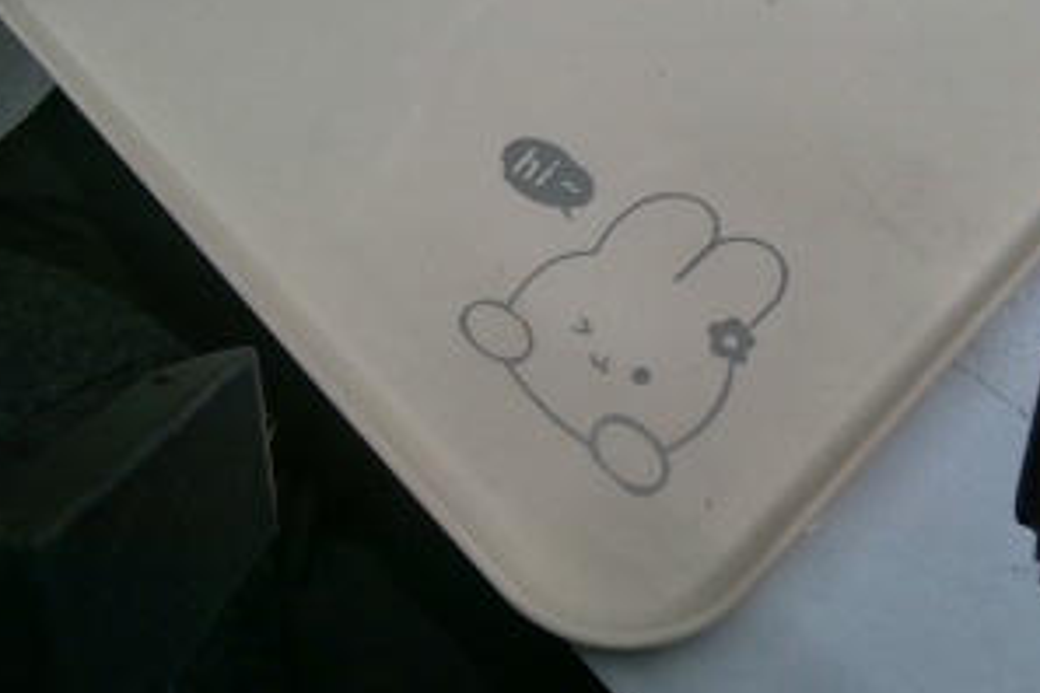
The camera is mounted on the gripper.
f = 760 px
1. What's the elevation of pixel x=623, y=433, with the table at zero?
Relative to the table, the height of pixel x=623, y=433 is 0.0 in.
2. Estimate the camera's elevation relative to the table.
The camera is 6.9 in above the table.
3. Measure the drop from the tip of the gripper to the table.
To bring its tips level with the table, the hand must descend 2.8 in.
